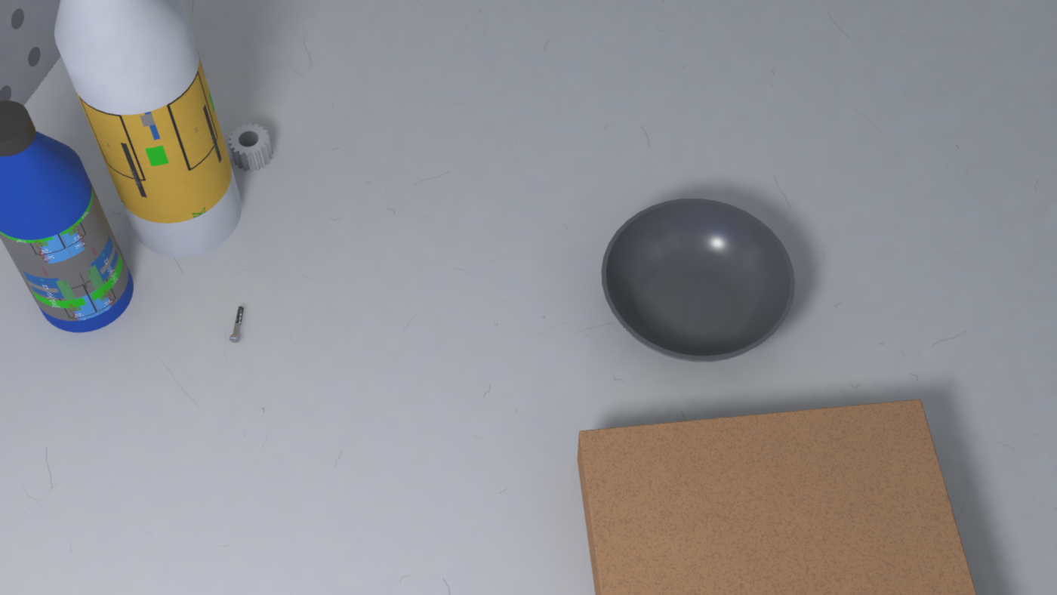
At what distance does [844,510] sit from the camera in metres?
0.81

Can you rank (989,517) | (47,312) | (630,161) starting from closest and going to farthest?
1. (989,517)
2. (47,312)
3. (630,161)

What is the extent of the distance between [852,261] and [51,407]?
20.97 inches

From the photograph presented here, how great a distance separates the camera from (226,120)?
1020mm

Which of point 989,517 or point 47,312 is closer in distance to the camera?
point 989,517

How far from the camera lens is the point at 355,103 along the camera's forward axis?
1.03 metres

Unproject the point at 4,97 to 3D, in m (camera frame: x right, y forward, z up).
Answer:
(-0.491, 1.323, 0.187)

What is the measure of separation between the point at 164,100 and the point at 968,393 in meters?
0.53

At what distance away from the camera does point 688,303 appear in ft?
3.06

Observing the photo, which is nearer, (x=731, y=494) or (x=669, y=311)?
(x=731, y=494)

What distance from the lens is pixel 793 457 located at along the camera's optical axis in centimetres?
83.0

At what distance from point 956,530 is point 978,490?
0.221 feet

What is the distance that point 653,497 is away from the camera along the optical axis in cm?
81.7

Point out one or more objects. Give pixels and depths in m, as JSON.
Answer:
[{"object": "bolt", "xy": [237, 326], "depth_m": 0.921}, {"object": "bottle", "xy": [57, 229], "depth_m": 0.834}]

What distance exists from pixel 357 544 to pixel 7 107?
32.3 cm

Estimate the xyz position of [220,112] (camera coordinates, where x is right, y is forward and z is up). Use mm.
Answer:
(-223, 1024, 134)

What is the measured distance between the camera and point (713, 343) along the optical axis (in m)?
0.91

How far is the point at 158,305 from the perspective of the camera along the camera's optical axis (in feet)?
3.07
